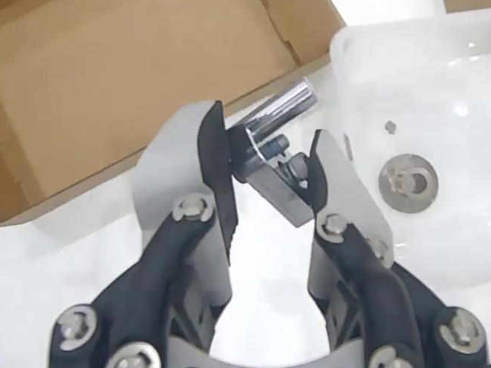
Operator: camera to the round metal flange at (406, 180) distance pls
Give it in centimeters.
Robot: Estimated at 33.3 centimeters.
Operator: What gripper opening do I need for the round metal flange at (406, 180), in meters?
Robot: It's about 0.059 meters across.
